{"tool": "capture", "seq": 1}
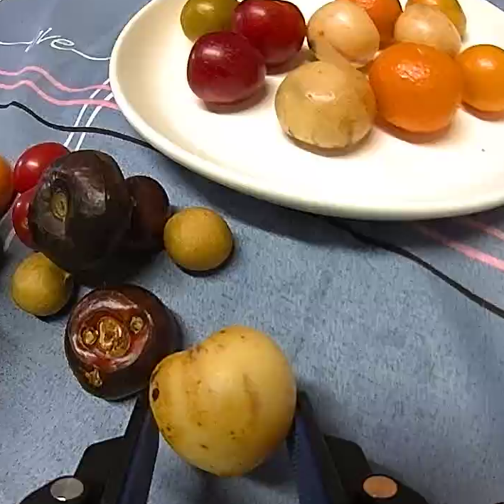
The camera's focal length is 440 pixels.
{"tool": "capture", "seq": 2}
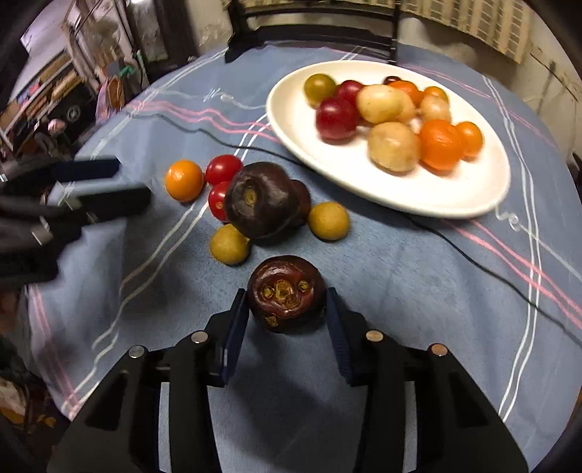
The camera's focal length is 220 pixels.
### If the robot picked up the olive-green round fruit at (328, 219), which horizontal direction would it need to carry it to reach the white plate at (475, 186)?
right

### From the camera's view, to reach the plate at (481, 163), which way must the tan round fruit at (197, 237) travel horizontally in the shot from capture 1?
right

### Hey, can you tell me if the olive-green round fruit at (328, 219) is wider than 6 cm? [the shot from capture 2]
no

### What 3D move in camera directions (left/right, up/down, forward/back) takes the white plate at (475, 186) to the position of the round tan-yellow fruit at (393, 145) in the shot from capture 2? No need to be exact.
9 cm left, 2 cm up, 0 cm forward

